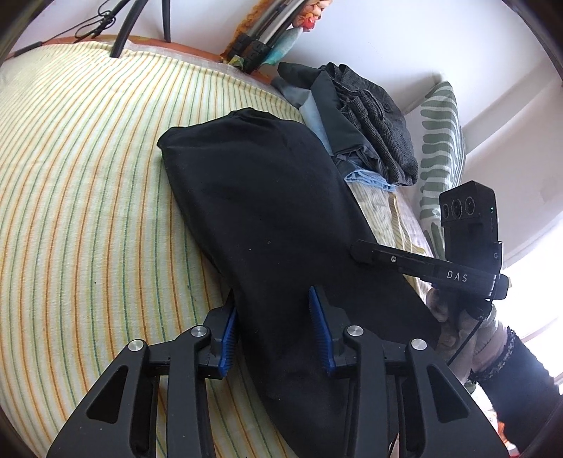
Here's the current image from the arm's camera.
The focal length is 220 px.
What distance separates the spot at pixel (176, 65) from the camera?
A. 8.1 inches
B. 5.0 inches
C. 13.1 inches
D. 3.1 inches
A
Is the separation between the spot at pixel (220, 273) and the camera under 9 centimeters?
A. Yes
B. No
B
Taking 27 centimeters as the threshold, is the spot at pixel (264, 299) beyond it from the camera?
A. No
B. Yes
A
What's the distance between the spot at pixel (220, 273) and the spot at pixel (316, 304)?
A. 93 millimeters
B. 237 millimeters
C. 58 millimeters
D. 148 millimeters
C
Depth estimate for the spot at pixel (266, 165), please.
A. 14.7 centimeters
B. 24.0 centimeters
A
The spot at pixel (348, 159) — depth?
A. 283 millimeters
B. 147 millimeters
A
